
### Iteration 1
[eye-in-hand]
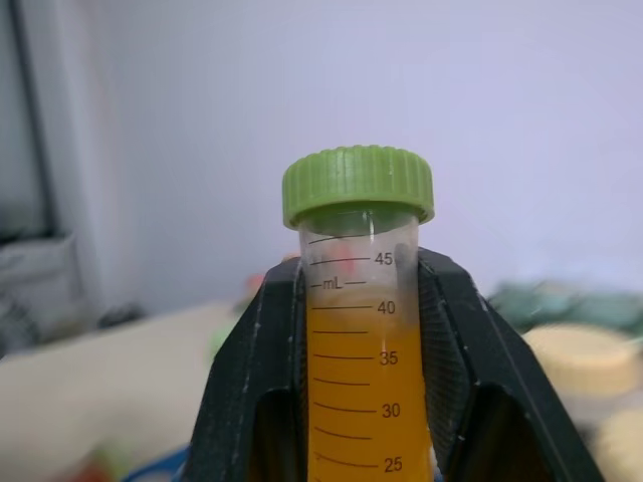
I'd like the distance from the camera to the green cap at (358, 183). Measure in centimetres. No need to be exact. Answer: 8 centimeters.

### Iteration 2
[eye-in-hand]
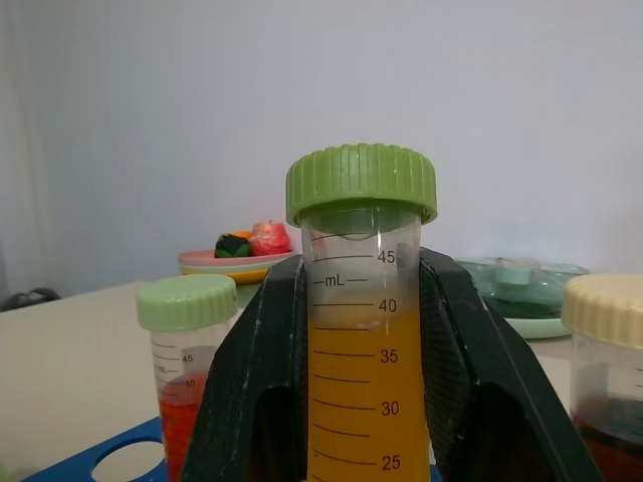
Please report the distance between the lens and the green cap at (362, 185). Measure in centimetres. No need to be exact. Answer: 8 centimeters.
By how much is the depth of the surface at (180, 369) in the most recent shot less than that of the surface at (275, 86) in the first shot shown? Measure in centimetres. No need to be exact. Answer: 67 centimeters.
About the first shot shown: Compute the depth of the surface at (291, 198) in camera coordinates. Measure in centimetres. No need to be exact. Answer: 9 centimeters.

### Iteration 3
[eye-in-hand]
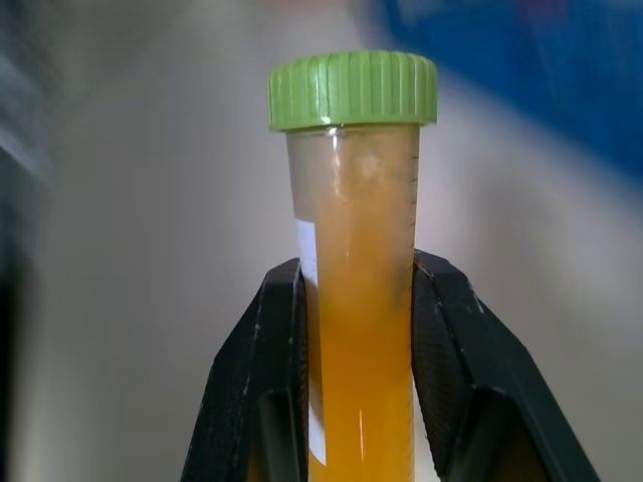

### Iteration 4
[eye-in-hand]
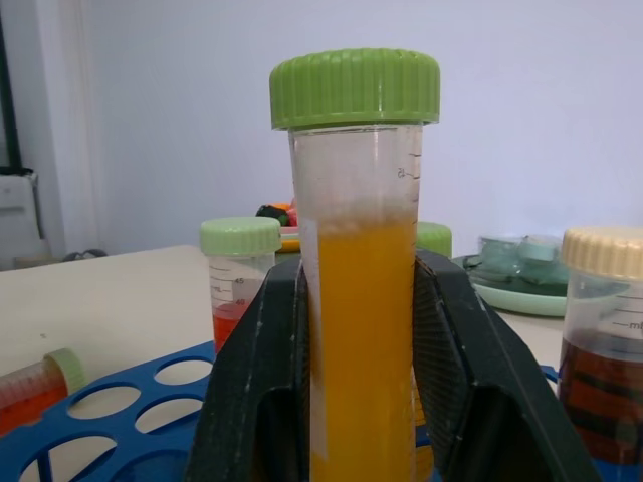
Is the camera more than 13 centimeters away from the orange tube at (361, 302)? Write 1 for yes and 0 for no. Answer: 0
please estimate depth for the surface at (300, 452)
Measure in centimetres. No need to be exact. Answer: 6 centimeters.
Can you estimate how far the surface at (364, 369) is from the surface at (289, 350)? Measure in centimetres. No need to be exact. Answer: 2 centimeters.
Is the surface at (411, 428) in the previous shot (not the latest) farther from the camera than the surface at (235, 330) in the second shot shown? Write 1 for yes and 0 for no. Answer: 1
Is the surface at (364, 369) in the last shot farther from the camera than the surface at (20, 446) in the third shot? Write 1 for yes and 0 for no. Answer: 0
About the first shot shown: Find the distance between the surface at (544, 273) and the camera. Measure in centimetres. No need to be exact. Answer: 51 centimeters.
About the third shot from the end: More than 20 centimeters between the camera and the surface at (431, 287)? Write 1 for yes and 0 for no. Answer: 0
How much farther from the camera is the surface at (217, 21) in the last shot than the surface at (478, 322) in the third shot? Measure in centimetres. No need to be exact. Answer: 75 centimeters.
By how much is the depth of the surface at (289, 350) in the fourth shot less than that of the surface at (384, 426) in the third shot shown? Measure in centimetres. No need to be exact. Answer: 2 centimeters.
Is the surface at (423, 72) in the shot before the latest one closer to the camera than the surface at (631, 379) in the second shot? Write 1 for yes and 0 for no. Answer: 1
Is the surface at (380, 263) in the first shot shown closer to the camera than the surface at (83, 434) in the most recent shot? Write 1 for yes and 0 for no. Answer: 1
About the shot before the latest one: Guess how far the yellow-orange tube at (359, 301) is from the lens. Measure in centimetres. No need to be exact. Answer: 8 centimeters.
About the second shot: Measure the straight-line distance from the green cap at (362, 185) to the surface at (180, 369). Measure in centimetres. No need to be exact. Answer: 10 centimeters.
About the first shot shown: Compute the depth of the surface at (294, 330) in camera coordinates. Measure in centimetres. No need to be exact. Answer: 7 centimeters.
